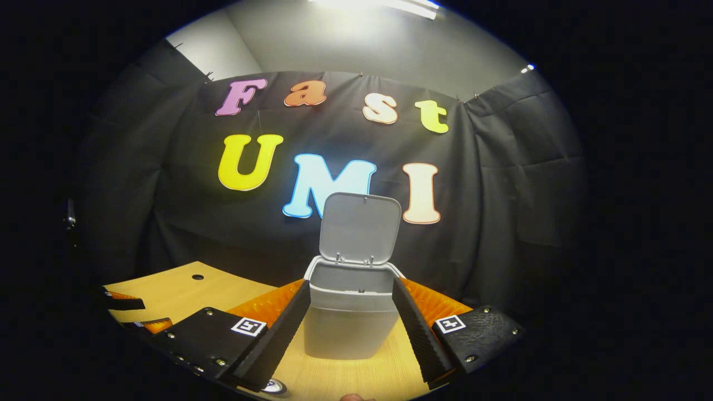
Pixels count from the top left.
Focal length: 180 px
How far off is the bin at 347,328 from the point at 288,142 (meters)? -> 0.767
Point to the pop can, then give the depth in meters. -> Pop can not visible
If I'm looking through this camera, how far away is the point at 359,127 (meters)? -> 0.739
